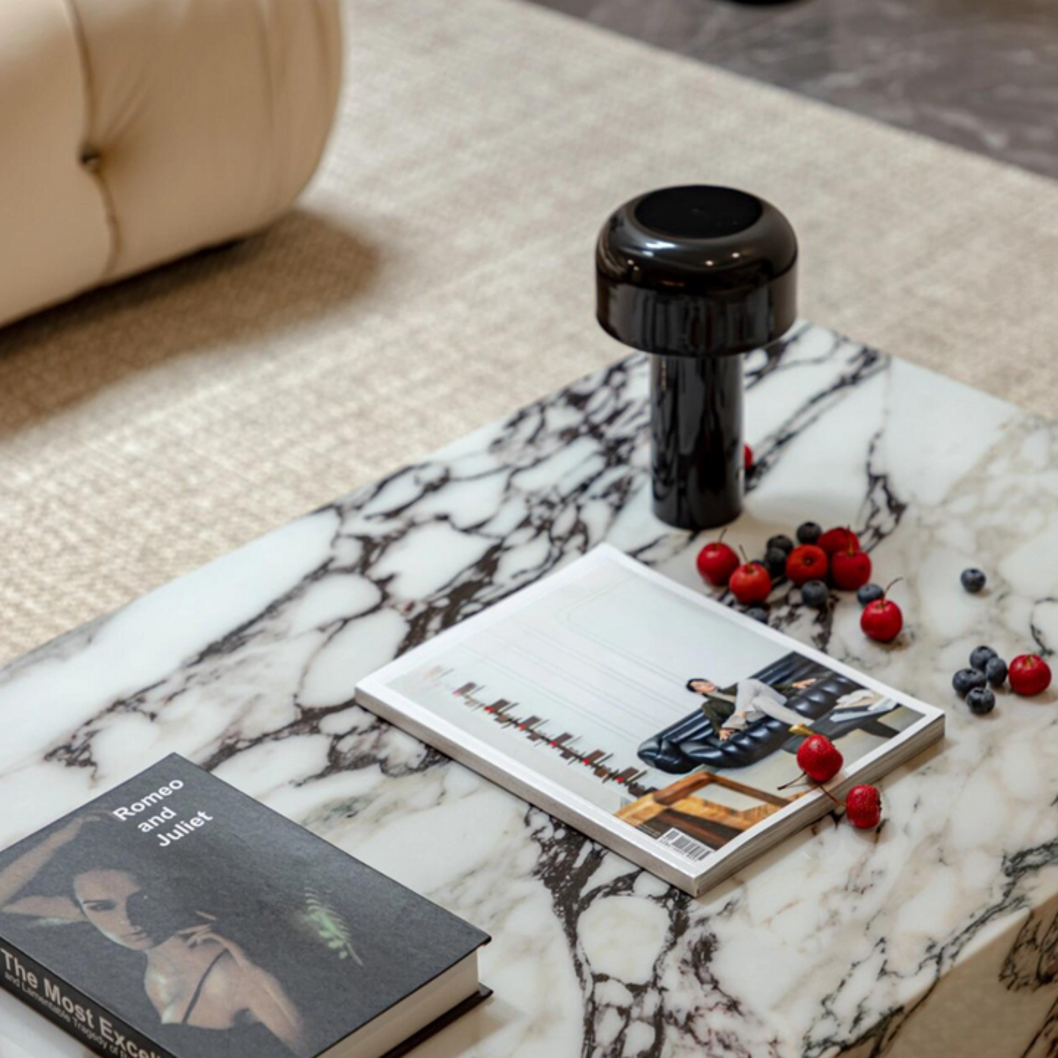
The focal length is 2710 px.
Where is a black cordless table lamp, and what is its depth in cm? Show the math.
Location: (695, 329)
Edges: (695, 185), (695, 526)
Size in the image = 526 - 185 = 341 px
Real size ≈ 20.5 cm
Distance = focal length × real size / size in the image = 2710 × 20.5 / 341 = 162.9 cm
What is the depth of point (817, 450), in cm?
178.9
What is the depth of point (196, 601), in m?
1.652
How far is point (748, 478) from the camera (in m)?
1.769
